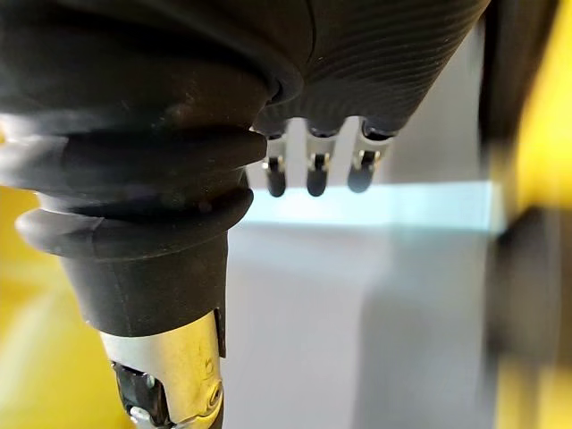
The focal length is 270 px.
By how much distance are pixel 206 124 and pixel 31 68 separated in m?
0.03

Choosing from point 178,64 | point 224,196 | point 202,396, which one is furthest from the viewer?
point 202,396

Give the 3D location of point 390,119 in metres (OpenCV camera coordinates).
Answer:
(0.043, -0.041, 0.104)

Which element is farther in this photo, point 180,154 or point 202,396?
point 202,396

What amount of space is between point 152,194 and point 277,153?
105 mm

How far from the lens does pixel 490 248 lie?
9.75 inches

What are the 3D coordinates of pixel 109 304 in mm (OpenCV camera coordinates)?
(-44, 20, 70)

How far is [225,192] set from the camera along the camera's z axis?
65 millimetres

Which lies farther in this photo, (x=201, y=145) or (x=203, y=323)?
(x=203, y=323)

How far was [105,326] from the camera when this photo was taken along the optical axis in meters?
0.07

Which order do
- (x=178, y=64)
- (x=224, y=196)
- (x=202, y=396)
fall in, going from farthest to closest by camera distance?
1. (x=202, y=396)
2. (x=224, y=196)
3. (x=178, y=64)

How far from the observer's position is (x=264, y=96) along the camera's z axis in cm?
6.4

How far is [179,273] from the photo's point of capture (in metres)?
0.07

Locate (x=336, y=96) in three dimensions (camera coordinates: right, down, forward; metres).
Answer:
(0.019, -0.043, 0.088)

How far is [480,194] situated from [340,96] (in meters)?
0.26

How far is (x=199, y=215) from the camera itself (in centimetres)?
5.9

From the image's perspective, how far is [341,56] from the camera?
0.228 feet

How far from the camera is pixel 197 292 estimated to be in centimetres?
7.4

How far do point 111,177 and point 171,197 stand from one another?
0.01 m

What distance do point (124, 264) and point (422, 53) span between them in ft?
0.31

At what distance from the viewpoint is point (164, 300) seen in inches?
2.83

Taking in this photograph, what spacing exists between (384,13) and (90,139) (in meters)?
0.07

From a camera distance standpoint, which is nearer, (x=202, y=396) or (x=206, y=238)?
(x=206, y=238)
